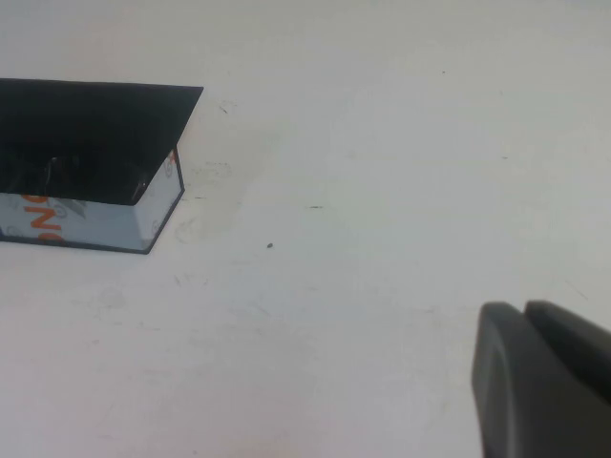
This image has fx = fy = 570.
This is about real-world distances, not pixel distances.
The distance from the spot at pixel column 390, row 44 to the spot at pixel column 537, row 297 is 0.348m.
The spot at pixel column 100, row 110 lies at roughly 0.391m from the camera.
Of the spot at pixel column 158, row 316 and the spot at pixel column 553, row 411, the one nearer the lens is the spot at pixel column 553, row 411.
Between the spot at pixel column 196, row 328 and the spot at pixel column 582, row 369, the object deeper in the scene is the spot at pixel column 196, row 328.
Along the camera's viewing axis, the spot at pixel column 537, row 297 is 0.309m out.
The spot at pixel column 158, row 316 and the spot at pixel column 100, row 110 are 0.165m apart.
Relative to the camera, the spot at pixel column 390, row 44 sits at a depth of 0.574m.
